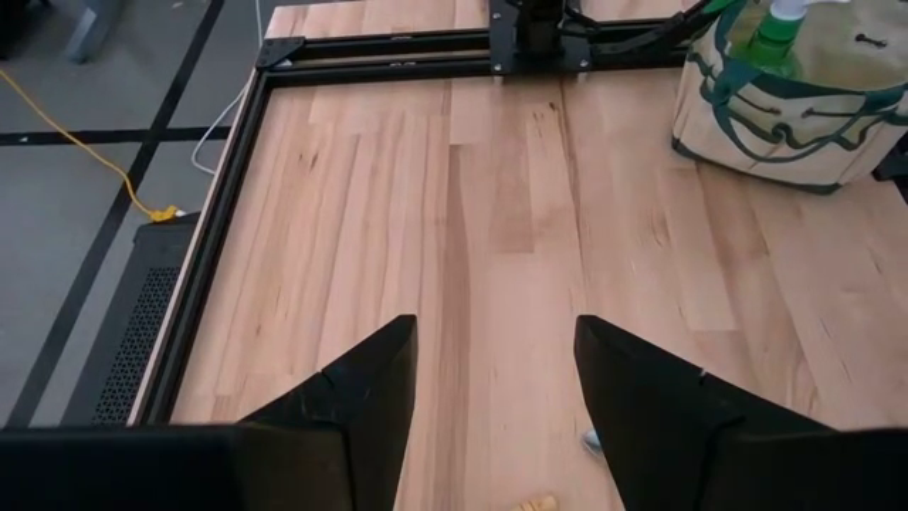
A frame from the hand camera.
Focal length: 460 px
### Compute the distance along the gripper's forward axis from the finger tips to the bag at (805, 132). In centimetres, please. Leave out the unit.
31.6

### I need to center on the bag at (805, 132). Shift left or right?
right

